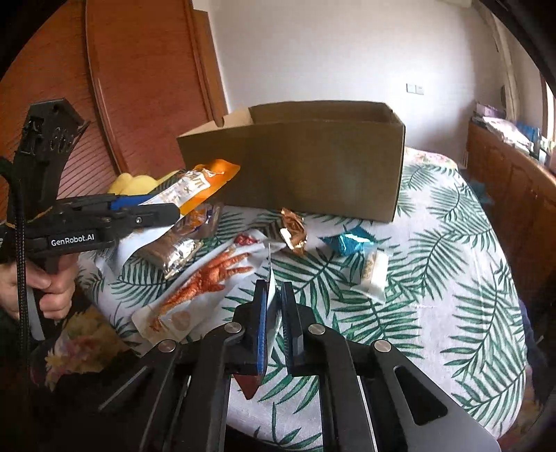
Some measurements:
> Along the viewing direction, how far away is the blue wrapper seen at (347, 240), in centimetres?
20.4 cm
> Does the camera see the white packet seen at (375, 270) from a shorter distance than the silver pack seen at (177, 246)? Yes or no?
yes
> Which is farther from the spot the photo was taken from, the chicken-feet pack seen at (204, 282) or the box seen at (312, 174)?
the box
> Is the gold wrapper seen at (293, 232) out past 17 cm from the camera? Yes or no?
yes
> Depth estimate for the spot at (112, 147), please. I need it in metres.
0.678 m
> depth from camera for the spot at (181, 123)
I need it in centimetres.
100.8 cm
